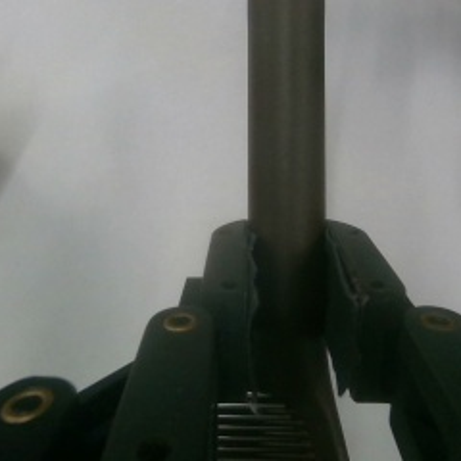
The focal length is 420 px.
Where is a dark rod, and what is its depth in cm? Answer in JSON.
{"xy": [287, 22], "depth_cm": 8.0}
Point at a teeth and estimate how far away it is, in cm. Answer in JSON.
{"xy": [262, 433], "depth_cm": 8.0}
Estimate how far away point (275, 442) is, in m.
0.080
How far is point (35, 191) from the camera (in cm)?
21.8
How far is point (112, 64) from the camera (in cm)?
25.7
